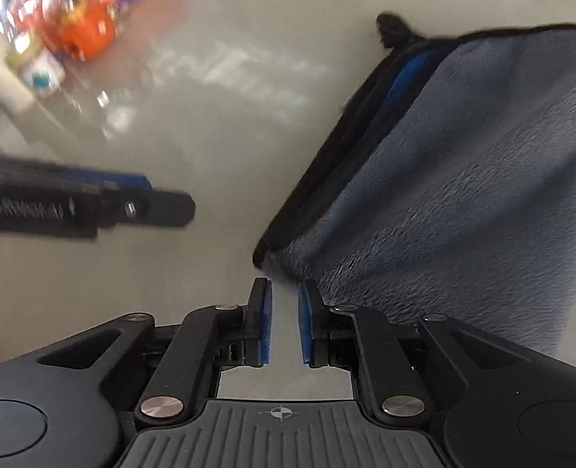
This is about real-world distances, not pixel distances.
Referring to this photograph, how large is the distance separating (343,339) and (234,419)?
0.04m

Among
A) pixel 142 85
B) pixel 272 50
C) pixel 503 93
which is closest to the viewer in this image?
pixel 503 93

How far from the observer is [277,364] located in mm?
188

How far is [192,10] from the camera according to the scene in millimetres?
381

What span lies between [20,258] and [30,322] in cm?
6.6

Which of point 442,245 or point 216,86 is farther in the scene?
point 216,86

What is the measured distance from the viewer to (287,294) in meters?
0.20

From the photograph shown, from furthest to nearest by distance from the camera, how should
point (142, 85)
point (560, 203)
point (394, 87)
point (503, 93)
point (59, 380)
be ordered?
1. point (142, 85)
2. point (394, 87)
3. point (503, 93)
4. point (560, 203)
5. point (59, 380)

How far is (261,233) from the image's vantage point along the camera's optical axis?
8.89 inches

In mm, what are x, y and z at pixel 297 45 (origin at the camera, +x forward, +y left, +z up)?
(293, -8, 145)

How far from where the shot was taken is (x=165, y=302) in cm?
22.6

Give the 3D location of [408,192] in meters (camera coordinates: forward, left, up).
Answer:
(0.177, -0.054, 0.018)

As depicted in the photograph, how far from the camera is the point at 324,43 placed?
11.22 inches

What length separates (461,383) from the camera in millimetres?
65

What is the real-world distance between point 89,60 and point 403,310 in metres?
0.44

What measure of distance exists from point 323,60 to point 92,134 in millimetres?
213

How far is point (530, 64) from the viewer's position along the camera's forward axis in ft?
0.57

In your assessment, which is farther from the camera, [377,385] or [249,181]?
[249,181]

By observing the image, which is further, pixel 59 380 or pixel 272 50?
pixel 272 50

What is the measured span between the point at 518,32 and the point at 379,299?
16.8cm

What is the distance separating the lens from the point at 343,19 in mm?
293

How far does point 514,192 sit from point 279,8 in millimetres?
274

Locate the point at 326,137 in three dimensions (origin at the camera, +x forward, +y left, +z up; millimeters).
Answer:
(242, -23, 58)
